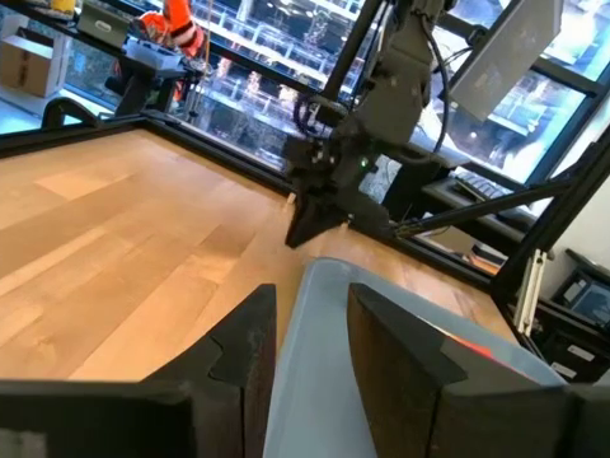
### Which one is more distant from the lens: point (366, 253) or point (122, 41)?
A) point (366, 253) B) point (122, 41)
B) point (122, 41)

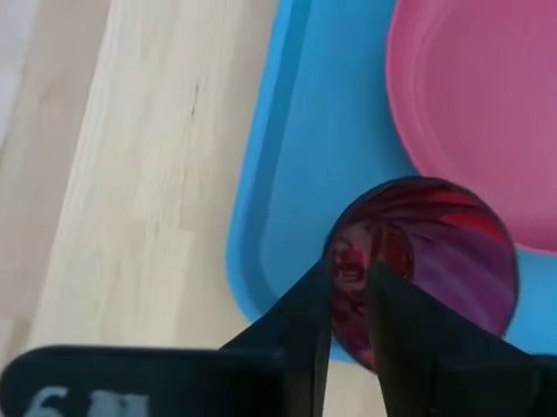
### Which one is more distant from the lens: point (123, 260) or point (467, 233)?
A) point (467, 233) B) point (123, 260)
B) point (123, 260)

